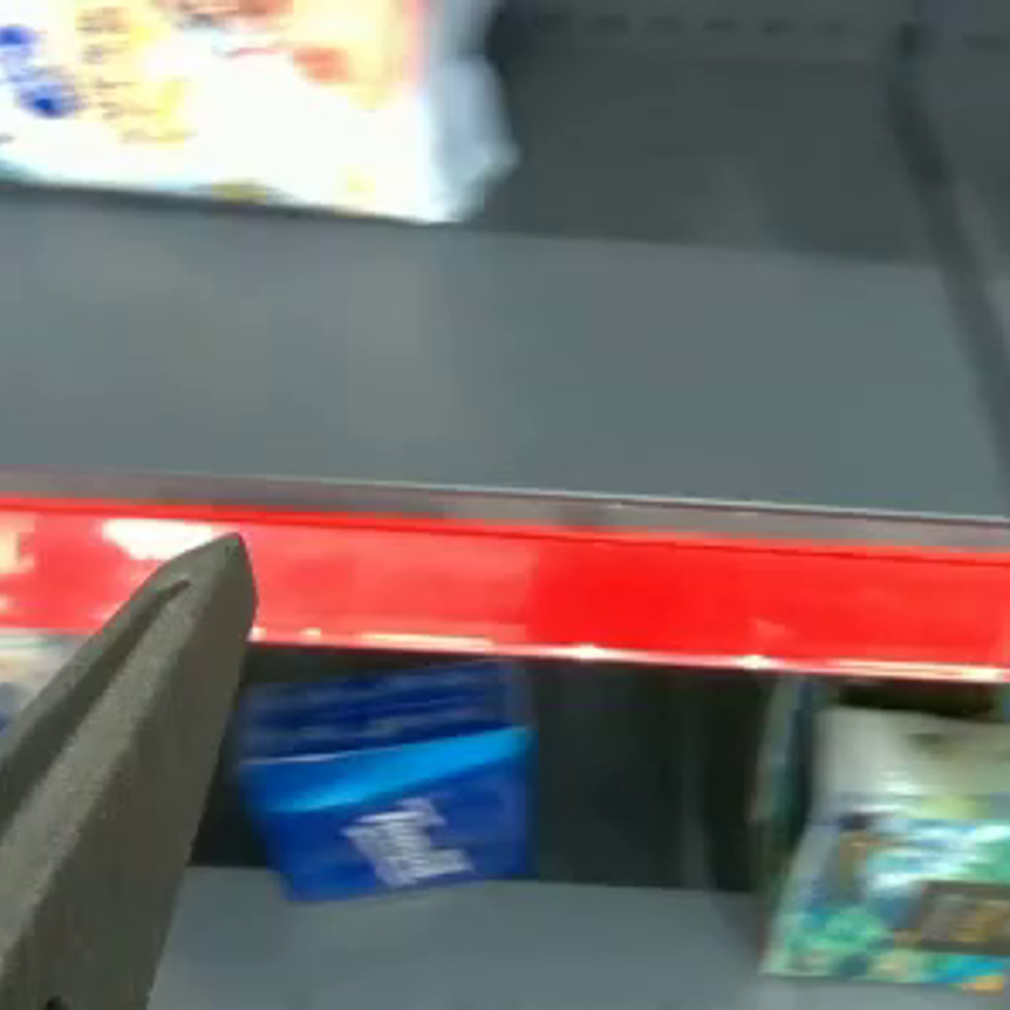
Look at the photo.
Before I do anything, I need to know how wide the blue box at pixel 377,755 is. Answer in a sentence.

It measures about 5.8 inches.

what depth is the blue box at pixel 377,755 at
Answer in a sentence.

The camera is 22.5 inches from the blue box at pixel 377,755.

